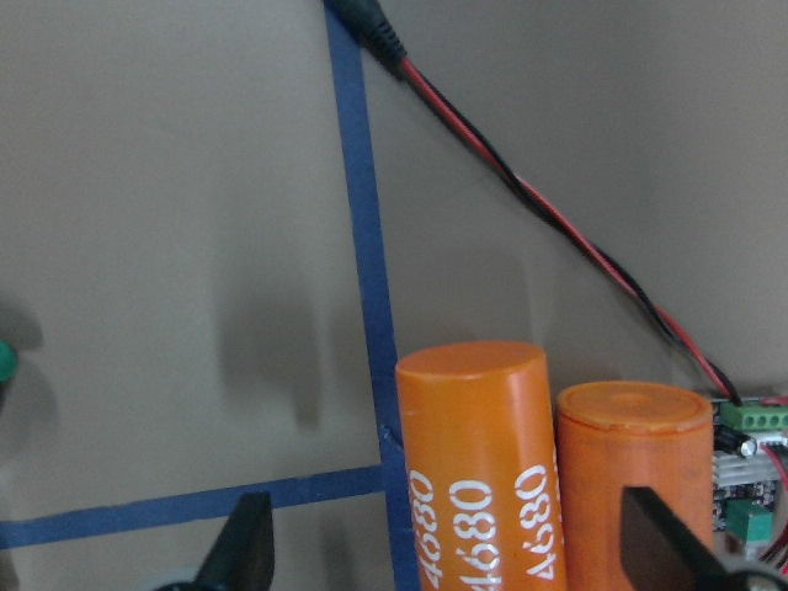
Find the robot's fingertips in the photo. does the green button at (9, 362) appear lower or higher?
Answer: Higher.
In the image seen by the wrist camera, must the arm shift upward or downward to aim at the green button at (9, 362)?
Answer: Up.
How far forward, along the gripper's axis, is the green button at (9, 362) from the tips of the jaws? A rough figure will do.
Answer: Approx. 24 millimeters.
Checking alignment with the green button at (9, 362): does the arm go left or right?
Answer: Left.
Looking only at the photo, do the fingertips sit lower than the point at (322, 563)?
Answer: No.
